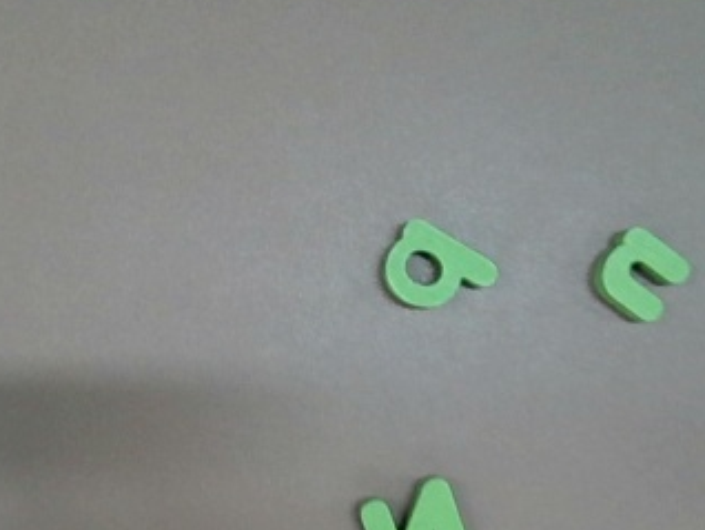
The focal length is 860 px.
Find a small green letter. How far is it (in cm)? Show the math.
Position in the image: (457, 260)
Opposite edges: (418, 306), (457, 240)
Span in pixels = sqrt((457 - 418)^2 + (306 - 240)^2) = 77 px
Actual span ≈ 2.4 cm
Distance = focal length * actual span / span in pixels = 860 * 2.4 / 77 = 26.8 cm
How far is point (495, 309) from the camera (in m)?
0.272
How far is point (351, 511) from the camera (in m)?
0.274
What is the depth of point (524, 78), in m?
0.268
